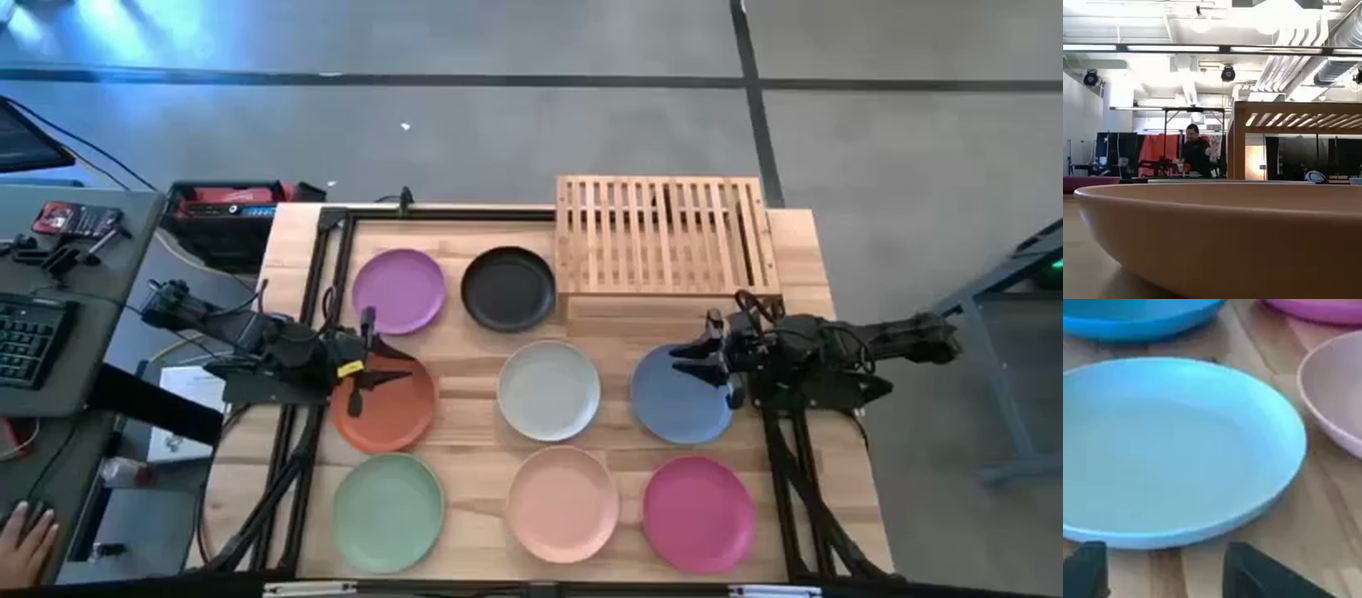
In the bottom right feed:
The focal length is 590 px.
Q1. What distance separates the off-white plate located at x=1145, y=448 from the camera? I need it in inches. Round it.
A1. 15 inches

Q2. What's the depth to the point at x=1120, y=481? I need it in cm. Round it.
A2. 36 centimetres

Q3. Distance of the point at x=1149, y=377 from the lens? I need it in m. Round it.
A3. 0.44 metres

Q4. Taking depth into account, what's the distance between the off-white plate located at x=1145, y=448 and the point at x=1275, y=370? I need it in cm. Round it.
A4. 15 centimetres

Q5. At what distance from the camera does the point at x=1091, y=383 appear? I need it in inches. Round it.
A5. 17 inches

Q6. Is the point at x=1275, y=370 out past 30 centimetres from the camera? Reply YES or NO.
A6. YES

